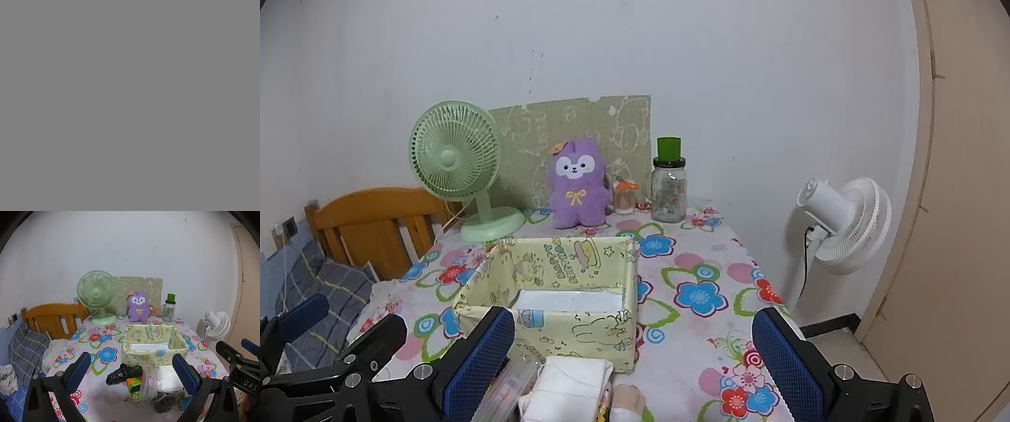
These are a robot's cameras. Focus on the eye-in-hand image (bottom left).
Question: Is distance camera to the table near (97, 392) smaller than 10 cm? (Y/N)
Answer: N

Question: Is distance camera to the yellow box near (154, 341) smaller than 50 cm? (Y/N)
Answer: Y

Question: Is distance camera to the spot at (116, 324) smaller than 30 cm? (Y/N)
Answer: N

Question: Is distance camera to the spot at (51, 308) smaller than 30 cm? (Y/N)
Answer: N

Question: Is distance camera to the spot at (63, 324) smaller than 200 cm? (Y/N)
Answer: Y

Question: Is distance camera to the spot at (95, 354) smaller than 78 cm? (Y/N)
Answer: Y

